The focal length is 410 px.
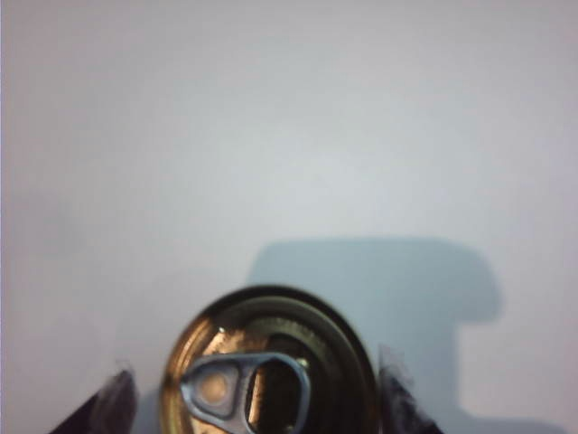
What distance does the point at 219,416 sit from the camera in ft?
0.332

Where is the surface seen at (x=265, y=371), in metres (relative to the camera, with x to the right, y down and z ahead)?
(-0.007, 0.039, 0.102)

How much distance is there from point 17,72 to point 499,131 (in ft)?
0.698

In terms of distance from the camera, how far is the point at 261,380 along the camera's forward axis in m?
0.102

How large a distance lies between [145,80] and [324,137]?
0.278 feet

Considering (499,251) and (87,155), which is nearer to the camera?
(499,251)

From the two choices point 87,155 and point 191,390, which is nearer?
point 191,390

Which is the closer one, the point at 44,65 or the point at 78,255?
the point at 78,255

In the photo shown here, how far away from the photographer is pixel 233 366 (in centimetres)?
10.4

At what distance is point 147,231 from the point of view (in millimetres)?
159

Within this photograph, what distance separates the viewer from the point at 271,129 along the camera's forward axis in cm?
16.3

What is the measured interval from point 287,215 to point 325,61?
0.067 m

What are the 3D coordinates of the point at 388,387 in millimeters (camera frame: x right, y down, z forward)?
(20, 37, 89)

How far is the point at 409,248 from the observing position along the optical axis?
0.140 m

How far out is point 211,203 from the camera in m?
0.158

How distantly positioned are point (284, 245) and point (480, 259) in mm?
66

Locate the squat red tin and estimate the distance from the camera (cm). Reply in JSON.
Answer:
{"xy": [269, 365], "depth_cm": 10.2}

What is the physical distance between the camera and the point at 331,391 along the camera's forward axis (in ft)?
0.327
